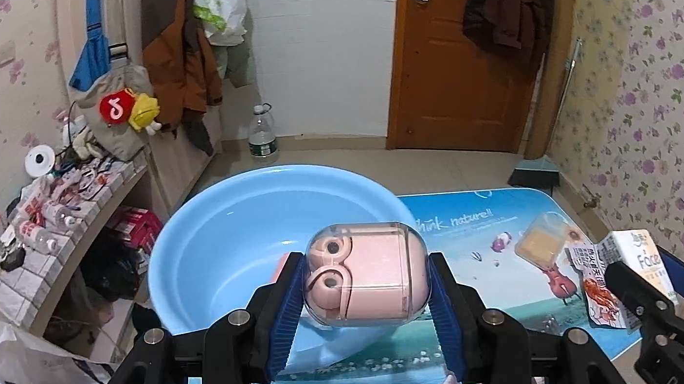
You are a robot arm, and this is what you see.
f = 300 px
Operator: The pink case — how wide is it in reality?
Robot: 0.042 metres
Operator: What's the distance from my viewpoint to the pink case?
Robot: 0.100 metres
